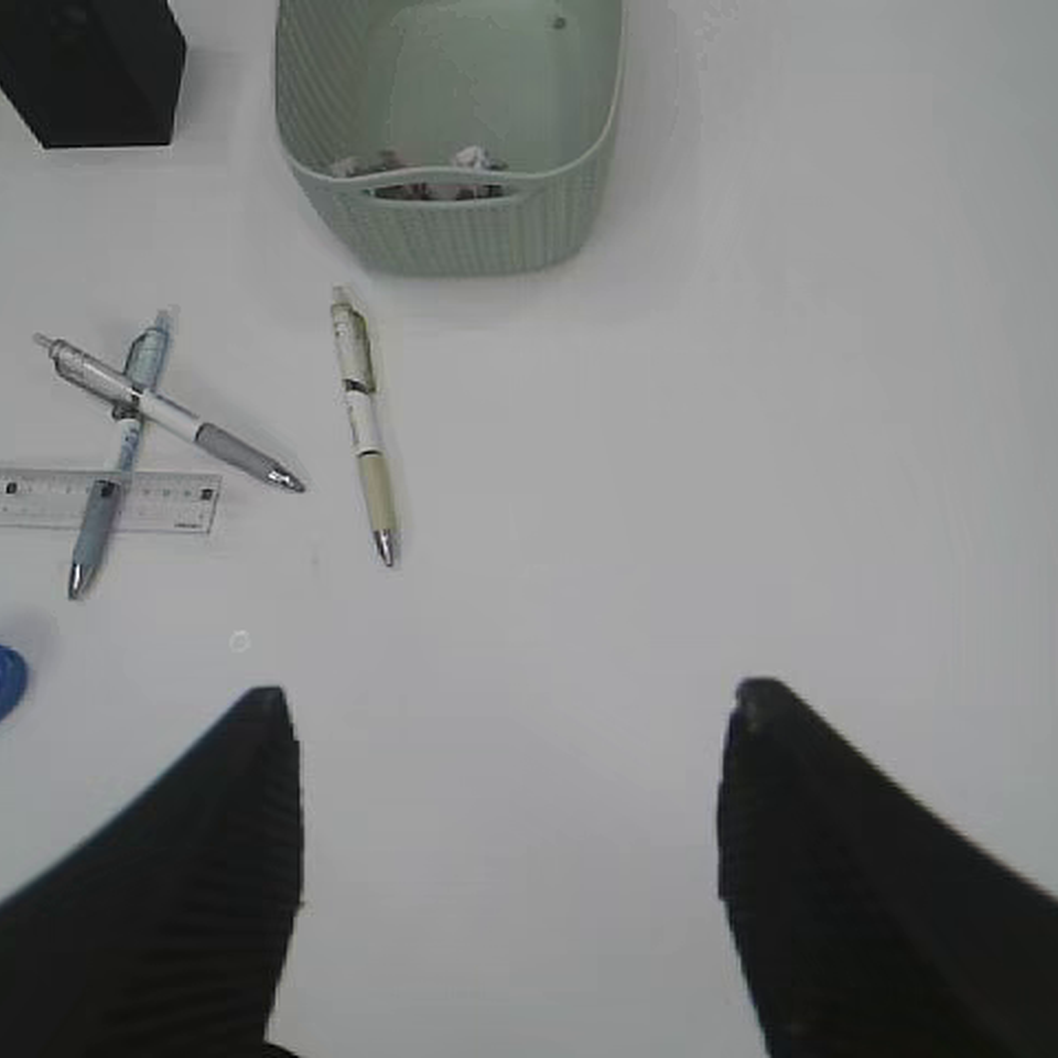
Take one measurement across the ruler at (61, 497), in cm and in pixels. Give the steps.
True size ≈ 2.8 cm
Edge pixels: (61, 527), (62, 470)
Apparent size = √((62 − 61)² + (527 − 470)²) = 57 px
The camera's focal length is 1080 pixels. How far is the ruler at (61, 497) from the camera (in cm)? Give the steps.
Depth = focal length × true size / apparent size = 1080 × 2.8 / 57 = 53.1 cm
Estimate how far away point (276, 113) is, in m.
0.476
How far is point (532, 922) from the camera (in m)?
0.432
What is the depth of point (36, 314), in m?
0.559
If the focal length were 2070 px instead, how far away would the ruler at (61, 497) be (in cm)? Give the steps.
Depth = focal length × true size / apparent size = 2070 × 2.8 / 57 = 101.7 cm
